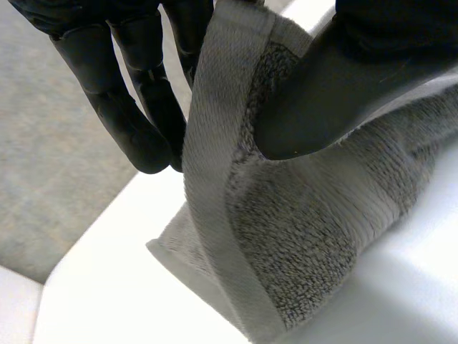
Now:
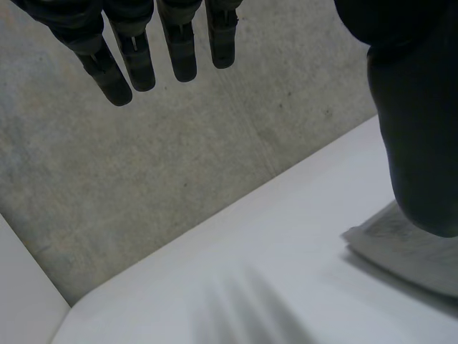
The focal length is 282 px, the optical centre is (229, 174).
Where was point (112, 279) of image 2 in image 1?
[77, 243]
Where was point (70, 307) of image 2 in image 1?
[43, 284]
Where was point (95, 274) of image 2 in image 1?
[56, 245]
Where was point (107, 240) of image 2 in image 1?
[54, 207]
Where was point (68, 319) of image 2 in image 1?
[45, 296]
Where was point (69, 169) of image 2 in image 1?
out of view
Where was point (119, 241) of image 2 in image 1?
[68, 204]
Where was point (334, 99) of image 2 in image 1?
out of view
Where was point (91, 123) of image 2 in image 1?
out of view
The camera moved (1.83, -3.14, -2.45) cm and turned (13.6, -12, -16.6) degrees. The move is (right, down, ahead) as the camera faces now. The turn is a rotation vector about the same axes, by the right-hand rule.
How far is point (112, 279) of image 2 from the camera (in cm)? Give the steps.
Same point in image 1: (77, 243)
Lens distortion: small
With the camera's turn undone = (77, 243) rotated by (-13.6, 12, 16.6) degrees = (117, 270)
Parallax in y = 270 - 279 = -9 px, too small to triangulate
Depth ≈ 63.6 cm
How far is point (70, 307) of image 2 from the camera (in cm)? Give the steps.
Same point in image 1: (43, 284)
Lens distortion: small
With the camera's turn undone = (43, 284) rotated by (-13.6, 12, 16.6) degrees = (73, 298)
Parallax in y = 298 - 307 = -9 px, too small to triangulate
Depth ≈ 63.2 cm
